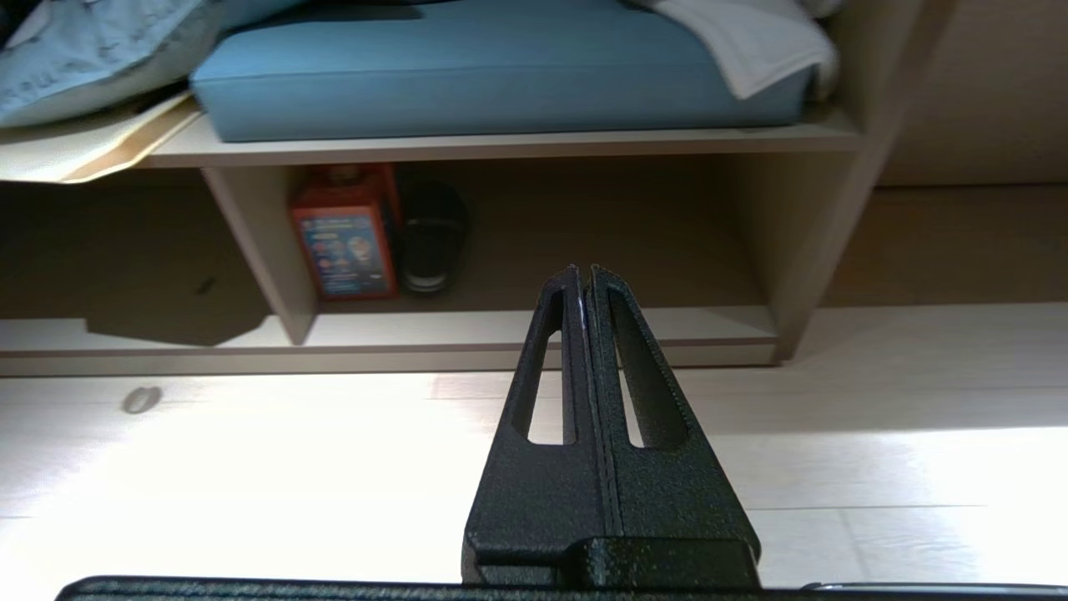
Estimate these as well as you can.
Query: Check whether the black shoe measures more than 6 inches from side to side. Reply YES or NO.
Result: NO
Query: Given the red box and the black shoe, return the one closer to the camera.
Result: the red box
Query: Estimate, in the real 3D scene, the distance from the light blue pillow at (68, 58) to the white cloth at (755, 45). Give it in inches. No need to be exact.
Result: about 31 inches
